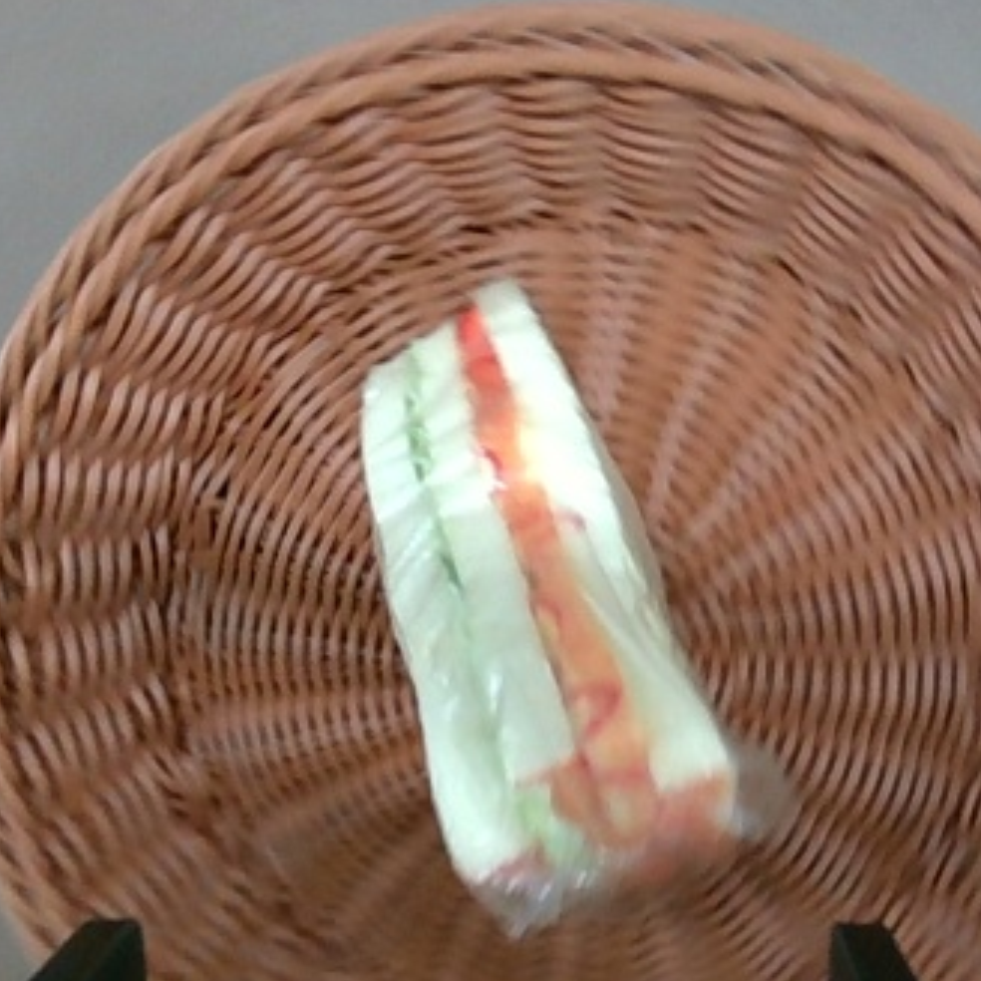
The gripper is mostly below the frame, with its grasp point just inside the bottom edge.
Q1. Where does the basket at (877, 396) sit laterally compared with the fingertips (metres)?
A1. right by 0.088 metres

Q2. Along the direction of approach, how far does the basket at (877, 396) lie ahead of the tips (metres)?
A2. 0.145 metres

